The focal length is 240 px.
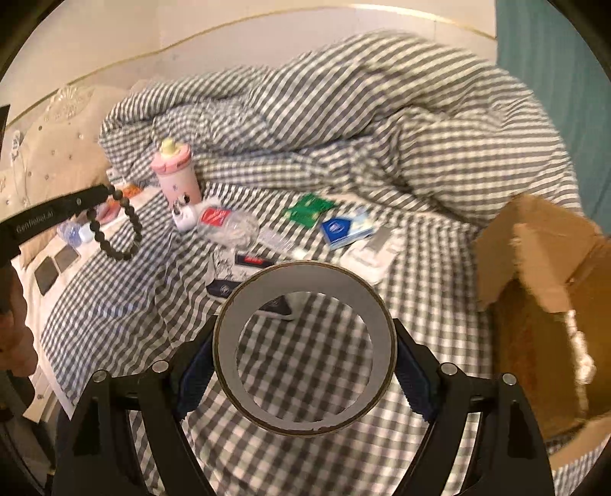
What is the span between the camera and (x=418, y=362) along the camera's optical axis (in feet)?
0.238

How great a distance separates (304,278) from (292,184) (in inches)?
14.77

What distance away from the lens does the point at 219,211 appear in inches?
13.46

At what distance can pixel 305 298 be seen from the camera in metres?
0.294

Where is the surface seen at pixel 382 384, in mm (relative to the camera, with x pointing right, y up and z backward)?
(31, -52, -82)

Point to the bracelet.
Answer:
(126, 229)

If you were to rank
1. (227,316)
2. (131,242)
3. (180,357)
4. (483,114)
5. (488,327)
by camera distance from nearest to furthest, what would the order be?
(180,357)
(227,316)
(488,327)
(483,114)
(131,242)

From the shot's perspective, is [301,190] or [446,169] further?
[301,190]

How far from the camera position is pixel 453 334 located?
234 millimetres

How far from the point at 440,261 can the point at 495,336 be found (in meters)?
0.145

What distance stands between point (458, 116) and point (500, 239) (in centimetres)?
22.9

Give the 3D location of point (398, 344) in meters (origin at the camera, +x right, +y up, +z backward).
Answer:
(0.039, -0.037, -0.088)

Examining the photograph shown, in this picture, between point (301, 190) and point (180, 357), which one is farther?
point (301, 190)

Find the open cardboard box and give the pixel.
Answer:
(550, 290)

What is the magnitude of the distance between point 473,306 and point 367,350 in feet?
0.527

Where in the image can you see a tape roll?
[306, 420]

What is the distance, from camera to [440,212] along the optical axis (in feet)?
1.303

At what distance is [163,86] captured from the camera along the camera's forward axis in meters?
0.389

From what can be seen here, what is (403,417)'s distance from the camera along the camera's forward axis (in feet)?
0.592

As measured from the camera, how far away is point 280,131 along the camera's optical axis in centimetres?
37.3
